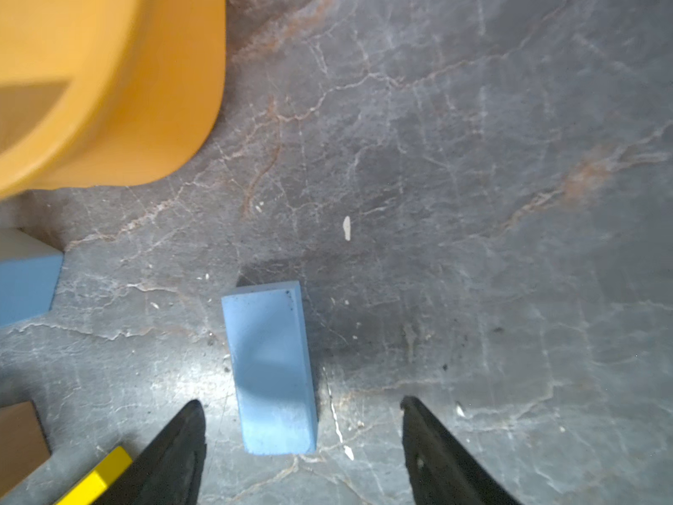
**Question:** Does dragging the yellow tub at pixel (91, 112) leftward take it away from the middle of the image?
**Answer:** Yes.

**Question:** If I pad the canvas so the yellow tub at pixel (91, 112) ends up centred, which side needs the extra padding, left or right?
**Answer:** Left.

